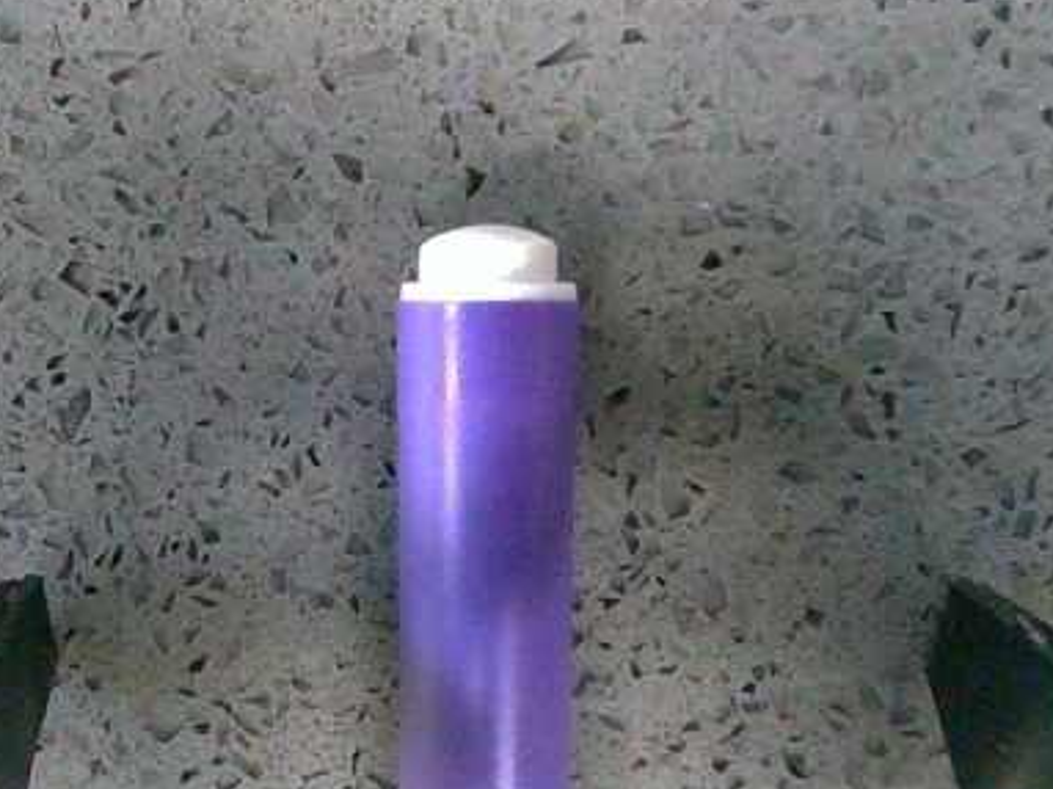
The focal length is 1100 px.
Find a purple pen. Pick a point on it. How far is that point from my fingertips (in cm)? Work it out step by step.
Where the fingertips would meet: pixel (474, 625), depth ≈ 10.2 cm
Purple pen: pixel (483, 324), depth ≈ 8.9 cm
Forward = object depth - fingertip depth = 8.9 - 10.2 = -1.3 cm
Right of the fingertips ≈ 0.0 cm
Down from the fingertips ≈ -2.7 cm
Distance = √(forward² + right² + down²) = √((-1.3)² + 0.0² + (-2.7)²) = 3.0 cm
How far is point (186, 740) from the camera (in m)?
0.105
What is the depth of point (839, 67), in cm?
10.0
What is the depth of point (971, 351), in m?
0.101
